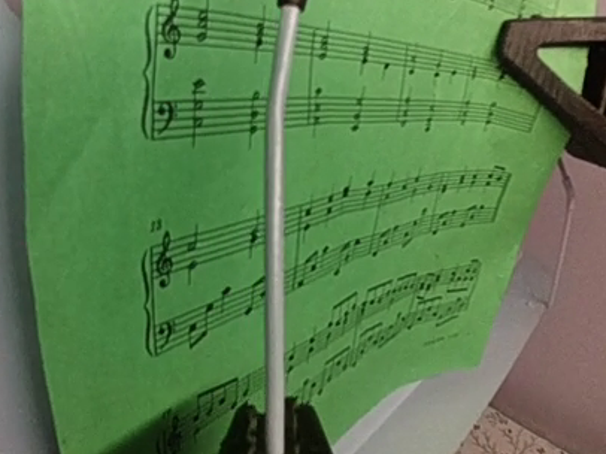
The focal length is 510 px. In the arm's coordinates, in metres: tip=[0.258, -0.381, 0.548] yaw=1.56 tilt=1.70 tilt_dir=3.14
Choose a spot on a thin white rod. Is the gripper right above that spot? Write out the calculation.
Thin white rod: at (288, 12)
Going straight down, the gripper lands at: (274, 424)
Error right in the picture ≈ 0.002 m
Error up in the picture ≈ 0.018 m
Picture right, in the arm's axes = (cos(yaw), sin(yaw)) = (cos(1.56), sin(1.56)) = (0.011, 1.000)
Picture up, in the arm's axes = (-sin(yaw), cos(yaw)) = (-1.000, 0.011)
Move = error right × picture right + error up × picture up = 0.002 × (0.011, 1.000) + 0.018 × (-1.000, 0.011) = (-0.018, 0.002) m
New position = tip + move = (0.258, -0.381) + (-0.018, 0.002) = (0.240, -0.379) m
Length of the move = √((-0.018)² + 0.002²) = 0.018 m
Lined up (within 0.02 m)? 0.018 < 0.02, so yes
